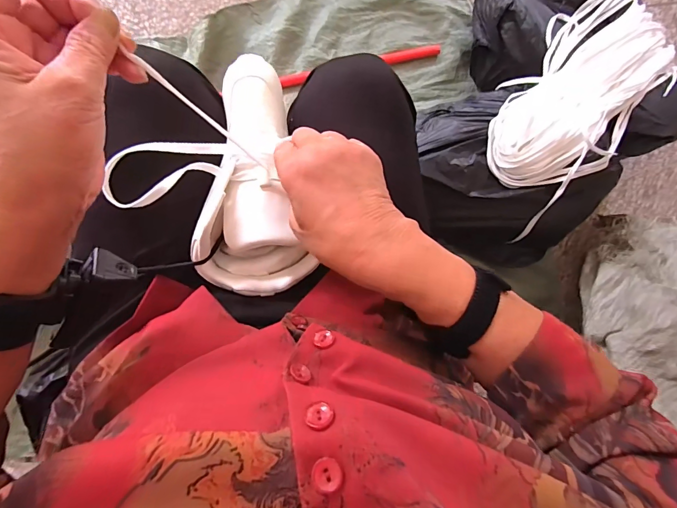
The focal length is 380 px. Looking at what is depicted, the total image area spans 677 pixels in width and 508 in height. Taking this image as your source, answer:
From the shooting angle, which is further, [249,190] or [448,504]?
[249,190]

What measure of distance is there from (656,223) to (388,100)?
0.732 metres

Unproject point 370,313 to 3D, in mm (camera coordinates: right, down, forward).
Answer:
(31, 57, 369)

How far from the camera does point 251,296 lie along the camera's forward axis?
13.44 inches

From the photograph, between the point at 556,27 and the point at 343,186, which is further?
the point at 556,27

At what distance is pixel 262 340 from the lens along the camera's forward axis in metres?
0.232

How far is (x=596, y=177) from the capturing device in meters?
0.703

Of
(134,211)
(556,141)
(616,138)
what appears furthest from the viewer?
(616,138)

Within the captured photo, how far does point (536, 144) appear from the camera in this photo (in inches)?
25.43

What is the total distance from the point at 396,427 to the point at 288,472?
49 mm

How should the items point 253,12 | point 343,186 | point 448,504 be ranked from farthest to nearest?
point 253,12 → point 343,186 → point 448,504

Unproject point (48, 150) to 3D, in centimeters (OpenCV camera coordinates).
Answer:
(-13.7, -4.9, 17.9)

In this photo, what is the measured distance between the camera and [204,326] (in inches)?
11.73

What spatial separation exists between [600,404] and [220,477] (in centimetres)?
22.8

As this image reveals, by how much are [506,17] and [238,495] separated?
89.6 centimetres

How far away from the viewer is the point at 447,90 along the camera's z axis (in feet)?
2.872

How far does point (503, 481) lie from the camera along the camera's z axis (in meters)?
0.156

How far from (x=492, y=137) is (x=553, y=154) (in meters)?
0.107

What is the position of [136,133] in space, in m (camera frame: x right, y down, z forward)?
(-0.170, -0.101, 0.317)

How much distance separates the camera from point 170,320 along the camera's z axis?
305 millimetres

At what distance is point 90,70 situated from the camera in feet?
0.628

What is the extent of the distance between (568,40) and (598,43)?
55mm

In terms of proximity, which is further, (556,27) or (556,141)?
(556,27)
